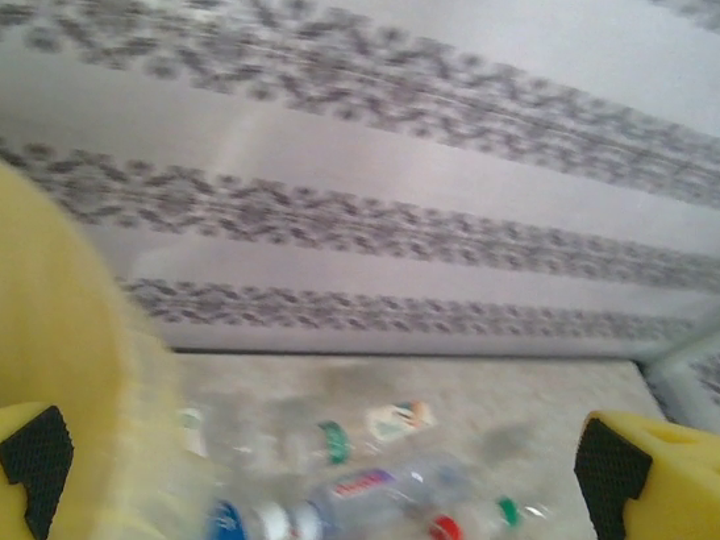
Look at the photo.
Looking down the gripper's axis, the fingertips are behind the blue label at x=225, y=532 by 17.8cm.
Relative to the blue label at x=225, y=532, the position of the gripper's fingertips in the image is higher.
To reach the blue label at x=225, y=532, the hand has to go left.
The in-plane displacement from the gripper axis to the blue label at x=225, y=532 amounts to 7.0cm to the left and 28.7cm down.
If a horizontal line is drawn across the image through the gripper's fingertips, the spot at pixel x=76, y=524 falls below it.
